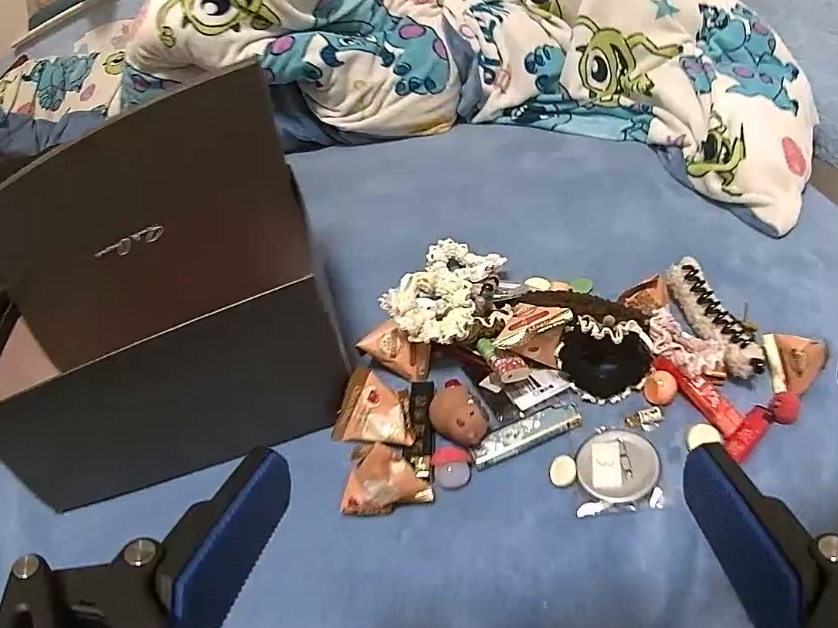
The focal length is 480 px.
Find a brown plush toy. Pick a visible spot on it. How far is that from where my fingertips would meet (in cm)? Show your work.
Where the fingertips would meet: at (487, 433), depth ≈ 13.1 cm
Brown plush toy: at (459, 419), depth ≈ 29.3 cm
Forward = object depth − fingertip depth = 29.3 − 13.1 = 16.2 cm
Right of the fingertips ≈ -1.8 cm
Down from the fingertips ≈ 3.4 cm
Straight-line distance = √(forward² + right² + down²) = √(16.2² + (-1.8)² + 3.4²) = 16.7 cm
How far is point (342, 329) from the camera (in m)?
0.402
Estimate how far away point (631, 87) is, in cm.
70.4
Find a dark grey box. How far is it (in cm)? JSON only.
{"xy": [236, 377], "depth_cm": 26.5}
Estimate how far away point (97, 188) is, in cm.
27.8
